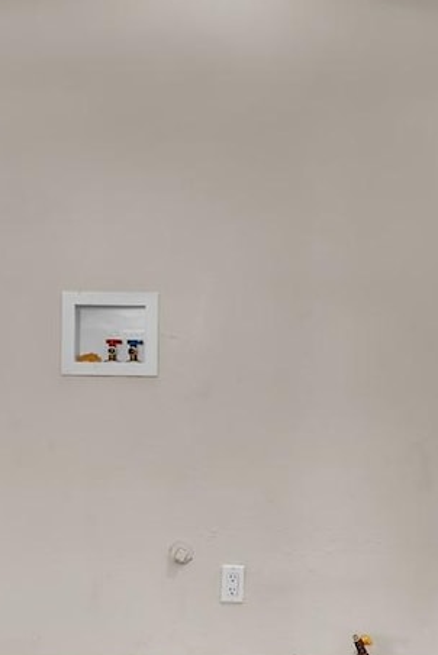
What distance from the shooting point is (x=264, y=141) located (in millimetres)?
2624

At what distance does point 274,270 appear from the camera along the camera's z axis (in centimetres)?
264

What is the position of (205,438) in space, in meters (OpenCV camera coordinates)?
(-0.04, 0.34, 2.63)

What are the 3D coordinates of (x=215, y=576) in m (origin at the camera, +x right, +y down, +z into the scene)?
(-0.01, 0.77, 2.62)

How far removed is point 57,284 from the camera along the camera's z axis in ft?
8.58

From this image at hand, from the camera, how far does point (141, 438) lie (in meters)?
2.63

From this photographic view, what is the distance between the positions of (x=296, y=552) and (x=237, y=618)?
272mm

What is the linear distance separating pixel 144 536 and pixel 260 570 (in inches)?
14.6

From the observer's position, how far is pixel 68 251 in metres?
2.62

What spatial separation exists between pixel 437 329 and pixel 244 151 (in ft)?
2.65

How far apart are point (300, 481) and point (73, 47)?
1.50 m

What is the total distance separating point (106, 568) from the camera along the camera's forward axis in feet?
8.59

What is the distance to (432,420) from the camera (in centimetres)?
265

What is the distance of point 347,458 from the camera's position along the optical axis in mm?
2643

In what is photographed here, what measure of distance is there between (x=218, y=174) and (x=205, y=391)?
0.67 meters

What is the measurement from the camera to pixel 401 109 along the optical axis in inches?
104

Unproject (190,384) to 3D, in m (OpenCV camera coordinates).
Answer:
(-0.09, 0.18, 2.63)

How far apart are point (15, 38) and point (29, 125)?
0.26 metres
